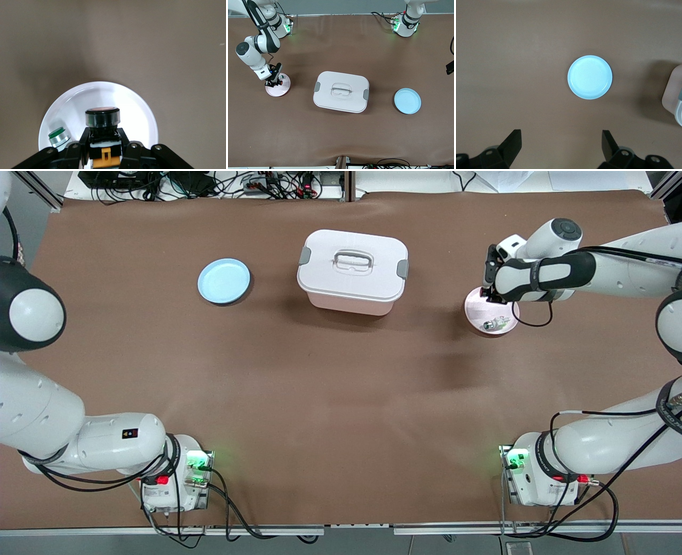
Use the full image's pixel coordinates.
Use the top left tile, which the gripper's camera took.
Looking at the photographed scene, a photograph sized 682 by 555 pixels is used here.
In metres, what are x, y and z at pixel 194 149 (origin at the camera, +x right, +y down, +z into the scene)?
(0.147, 0.119, 0.247)

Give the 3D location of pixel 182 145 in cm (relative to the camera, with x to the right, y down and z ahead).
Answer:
(12.5, 11.0, 24.5)

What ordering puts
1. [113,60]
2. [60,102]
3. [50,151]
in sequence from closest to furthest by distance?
[50,151], [60,102], [113,60]

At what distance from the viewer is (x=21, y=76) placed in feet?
0.690

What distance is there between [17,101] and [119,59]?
17.4 centimetres

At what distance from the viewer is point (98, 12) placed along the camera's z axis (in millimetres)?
220

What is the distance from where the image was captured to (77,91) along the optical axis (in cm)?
20.2

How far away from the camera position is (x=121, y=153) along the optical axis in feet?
0.391

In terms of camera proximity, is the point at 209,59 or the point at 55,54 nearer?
the point at 55,54

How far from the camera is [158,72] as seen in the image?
23.5 centimetres

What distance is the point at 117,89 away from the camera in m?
0.211

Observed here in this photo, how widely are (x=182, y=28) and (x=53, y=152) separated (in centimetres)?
26.1

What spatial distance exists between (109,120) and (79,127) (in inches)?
4.01

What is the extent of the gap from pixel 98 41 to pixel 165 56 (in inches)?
4.68

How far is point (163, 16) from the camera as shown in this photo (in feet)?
0.763

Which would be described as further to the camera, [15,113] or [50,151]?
[15,113]

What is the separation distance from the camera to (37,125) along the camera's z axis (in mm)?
213
